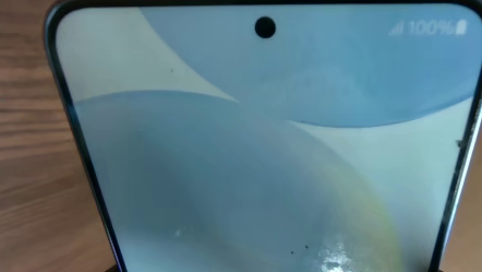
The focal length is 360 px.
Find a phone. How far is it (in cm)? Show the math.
Location: (273, 181)
Endpoints: (86, 171), (467, 171)
Size in pixels = 467 - 86 = 381 px
True size ≈ 7.6 cm
Distance from the camera = focal length * true size / size in pixels = 360 * 7.6 / 381 = 7.2 cm
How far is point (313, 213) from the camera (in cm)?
7.5
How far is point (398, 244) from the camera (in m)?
0.077
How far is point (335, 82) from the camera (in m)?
0.061
